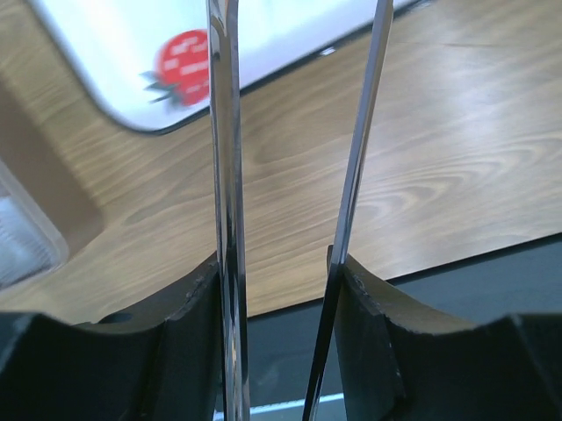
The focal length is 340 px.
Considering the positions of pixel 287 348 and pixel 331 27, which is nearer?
pixel 331 27

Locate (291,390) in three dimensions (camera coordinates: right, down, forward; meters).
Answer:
(0.008, 0.195, 0.375)

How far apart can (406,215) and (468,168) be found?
0.181 ft

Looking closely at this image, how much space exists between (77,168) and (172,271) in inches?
4.78

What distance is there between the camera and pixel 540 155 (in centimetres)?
23.6

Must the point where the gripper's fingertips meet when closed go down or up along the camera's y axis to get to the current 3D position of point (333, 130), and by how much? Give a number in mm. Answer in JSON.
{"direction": "up", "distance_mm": 77}

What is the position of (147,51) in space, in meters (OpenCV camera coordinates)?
(-0.093, -0.111, 0.234)

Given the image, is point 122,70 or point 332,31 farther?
point 122,70

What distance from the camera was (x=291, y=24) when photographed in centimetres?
21.4

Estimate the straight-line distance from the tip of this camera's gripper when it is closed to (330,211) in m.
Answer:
0.132

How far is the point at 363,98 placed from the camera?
23.3 cm

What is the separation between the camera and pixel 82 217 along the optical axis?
0.926 ft

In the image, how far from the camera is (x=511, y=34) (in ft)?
0.679

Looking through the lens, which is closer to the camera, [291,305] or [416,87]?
[416,87]

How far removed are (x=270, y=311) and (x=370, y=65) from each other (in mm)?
231

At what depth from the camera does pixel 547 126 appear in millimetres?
227

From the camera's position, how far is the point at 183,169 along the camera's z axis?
0.275 meters

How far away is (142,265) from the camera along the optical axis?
0.327 metres

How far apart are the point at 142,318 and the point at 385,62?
21.4 centimetres

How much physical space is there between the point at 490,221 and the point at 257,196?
0.181 m

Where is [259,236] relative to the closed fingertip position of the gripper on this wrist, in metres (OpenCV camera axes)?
(-0.019, 0.002, 0.144)

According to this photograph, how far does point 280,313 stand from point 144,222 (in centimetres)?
15.2

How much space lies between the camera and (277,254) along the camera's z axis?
0.300 metres

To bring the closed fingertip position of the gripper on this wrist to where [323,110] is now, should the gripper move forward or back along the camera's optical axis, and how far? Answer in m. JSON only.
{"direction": "forward", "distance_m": 0.091}

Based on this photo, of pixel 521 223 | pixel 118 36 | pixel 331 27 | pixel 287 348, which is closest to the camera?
pixel 331 27

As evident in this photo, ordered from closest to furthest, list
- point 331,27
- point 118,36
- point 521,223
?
point 331,27
point 118,36
point 521,223

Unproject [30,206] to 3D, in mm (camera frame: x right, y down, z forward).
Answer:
(-182, -5, 243)
